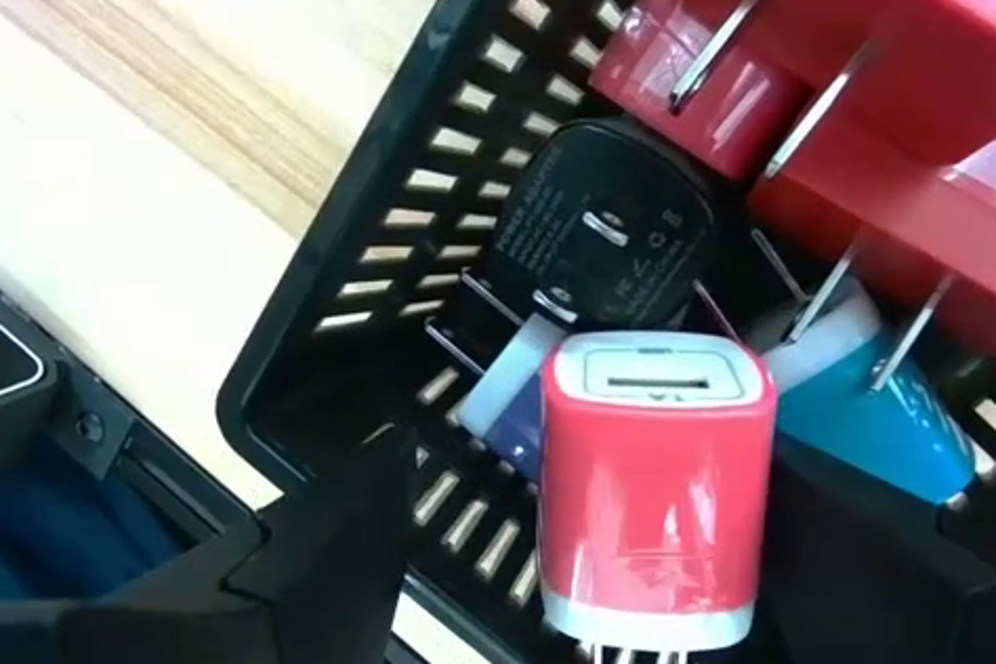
Moving the red-and-white plug cube at (658, 484) away from the photo's centre by pulling: which side is the puller on, left or right? -> right
A puck slides from the red-and-white plug cube at (658, 484) horizontally toward the left border of the image. Will it go over the image's central vertical line? -> yes
Pushing a blind up over this picture from the bottom, which disappears first: the black adapter or the red-and-white plug cube at (658, 484)? -> the red-and-white plug cube
